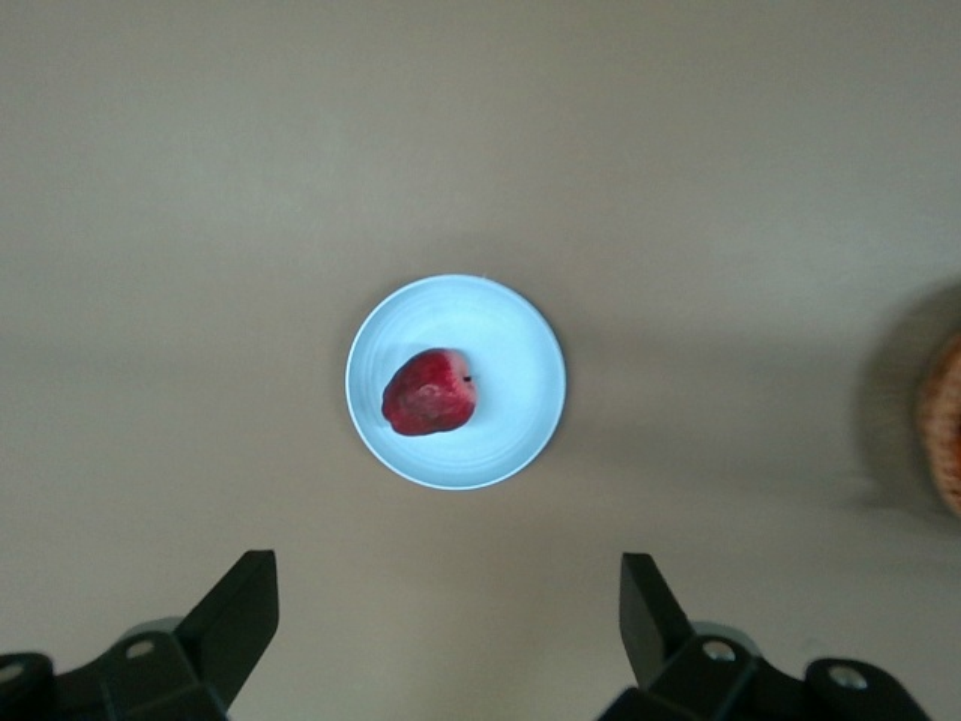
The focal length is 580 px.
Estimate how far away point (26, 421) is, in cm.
56.9
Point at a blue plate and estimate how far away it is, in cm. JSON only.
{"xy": [469, 314], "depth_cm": 53.5}
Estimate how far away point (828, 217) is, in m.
0.523
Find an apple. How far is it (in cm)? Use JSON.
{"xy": [431, 394], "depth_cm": 48.9}
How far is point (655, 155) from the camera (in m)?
0.516
